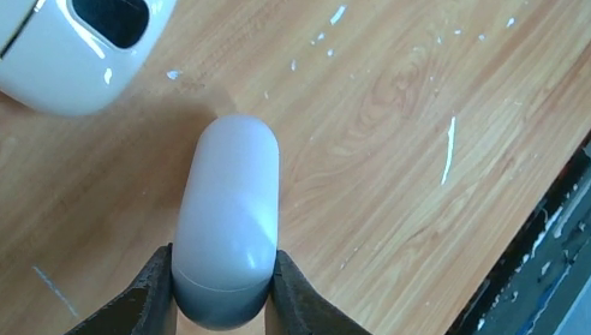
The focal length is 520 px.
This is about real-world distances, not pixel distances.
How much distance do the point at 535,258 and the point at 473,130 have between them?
158 mm

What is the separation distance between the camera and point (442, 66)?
24.6 centimetres

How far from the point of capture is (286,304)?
4.06 inches

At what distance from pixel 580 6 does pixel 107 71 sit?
306 mm

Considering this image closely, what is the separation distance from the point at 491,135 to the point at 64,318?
236mm

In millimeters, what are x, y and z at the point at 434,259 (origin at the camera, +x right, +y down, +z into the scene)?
(73, 50, 286)

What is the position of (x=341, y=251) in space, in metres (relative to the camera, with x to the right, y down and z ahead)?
(0.019, 0.037, 0.228)

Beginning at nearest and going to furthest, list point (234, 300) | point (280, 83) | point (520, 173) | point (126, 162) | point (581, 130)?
point (234, 300), point (126, 162), point (280, 83), point (520, 173), point (581, 130)

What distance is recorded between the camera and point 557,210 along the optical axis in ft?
1.295

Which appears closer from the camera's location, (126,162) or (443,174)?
(126,162)

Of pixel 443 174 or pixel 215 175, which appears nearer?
pixel 215 175

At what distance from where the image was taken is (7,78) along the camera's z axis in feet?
0.335

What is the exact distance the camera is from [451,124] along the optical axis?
0.263 m

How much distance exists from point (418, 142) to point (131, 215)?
144mm

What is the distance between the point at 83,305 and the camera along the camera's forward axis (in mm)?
146

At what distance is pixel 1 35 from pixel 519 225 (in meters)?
0.329

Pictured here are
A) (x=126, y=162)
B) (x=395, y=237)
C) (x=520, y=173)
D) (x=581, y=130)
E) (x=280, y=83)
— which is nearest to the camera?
(x=126, y=162)

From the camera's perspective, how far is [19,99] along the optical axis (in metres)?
0.109

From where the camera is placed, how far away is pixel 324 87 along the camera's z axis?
0.642 feet

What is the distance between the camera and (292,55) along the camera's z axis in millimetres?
181

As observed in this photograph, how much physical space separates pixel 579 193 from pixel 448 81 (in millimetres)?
222

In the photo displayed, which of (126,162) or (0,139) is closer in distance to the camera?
(0,139)

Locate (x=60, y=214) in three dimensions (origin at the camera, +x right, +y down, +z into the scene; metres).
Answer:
(-0.065, 0.013, 0.135)
